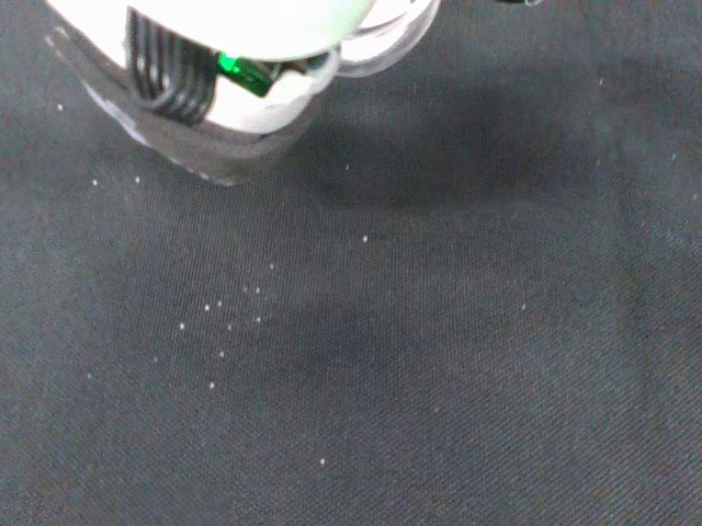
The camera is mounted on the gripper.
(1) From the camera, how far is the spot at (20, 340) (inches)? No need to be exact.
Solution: That's 6 in.
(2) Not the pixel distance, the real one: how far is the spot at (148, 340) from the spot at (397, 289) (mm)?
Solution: Around 53 mm, point to point.
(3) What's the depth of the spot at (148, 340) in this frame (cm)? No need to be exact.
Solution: It's roughly 14 cm from the lens.
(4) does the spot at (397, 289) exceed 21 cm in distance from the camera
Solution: No
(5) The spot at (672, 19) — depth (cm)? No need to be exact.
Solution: That's 18 cm.
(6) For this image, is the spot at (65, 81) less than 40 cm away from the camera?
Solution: Yes
